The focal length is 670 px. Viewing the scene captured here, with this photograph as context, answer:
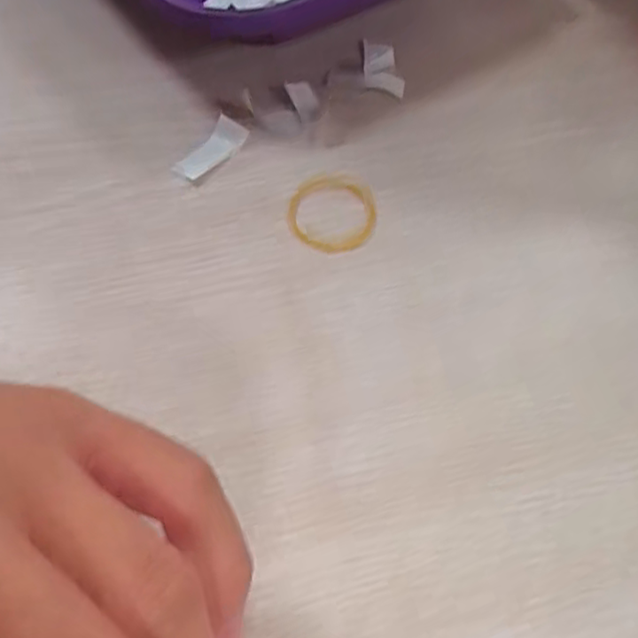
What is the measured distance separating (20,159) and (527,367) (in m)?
0.204

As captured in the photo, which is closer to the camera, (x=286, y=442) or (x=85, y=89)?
(x=286, y=442)

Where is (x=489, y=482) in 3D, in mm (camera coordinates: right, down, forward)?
(50, 48, 194)

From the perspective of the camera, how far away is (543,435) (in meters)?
0.203

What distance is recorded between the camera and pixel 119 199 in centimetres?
25.3

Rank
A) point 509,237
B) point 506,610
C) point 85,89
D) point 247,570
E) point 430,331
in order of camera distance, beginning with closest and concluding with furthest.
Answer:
point 247,570 → point 506,610 → point 430,331 → point 509,237 → point 85,89

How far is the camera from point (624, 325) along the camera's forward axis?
22.6 cm

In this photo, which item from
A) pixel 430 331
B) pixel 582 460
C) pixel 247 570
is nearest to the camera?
pixel 247 570

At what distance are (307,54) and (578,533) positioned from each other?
0.228 m

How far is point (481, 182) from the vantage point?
26.0 centimetres

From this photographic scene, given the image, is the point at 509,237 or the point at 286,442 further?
the point at 509,237

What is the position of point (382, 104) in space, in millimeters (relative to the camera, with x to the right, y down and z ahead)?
(27, -92, 285)

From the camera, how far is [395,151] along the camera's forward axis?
266 millimetres

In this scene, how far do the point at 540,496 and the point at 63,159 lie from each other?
21.3 cm

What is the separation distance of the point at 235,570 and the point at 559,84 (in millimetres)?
255

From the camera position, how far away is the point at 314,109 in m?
0.280

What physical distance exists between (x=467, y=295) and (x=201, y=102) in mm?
146

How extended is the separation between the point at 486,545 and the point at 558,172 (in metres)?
0.156

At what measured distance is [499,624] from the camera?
0.568ft

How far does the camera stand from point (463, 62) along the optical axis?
0.302 meters

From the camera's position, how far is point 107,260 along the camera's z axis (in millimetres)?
237

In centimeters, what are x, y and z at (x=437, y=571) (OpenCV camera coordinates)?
(3.2, 6.8, 18.0)

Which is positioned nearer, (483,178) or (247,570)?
(247,570)
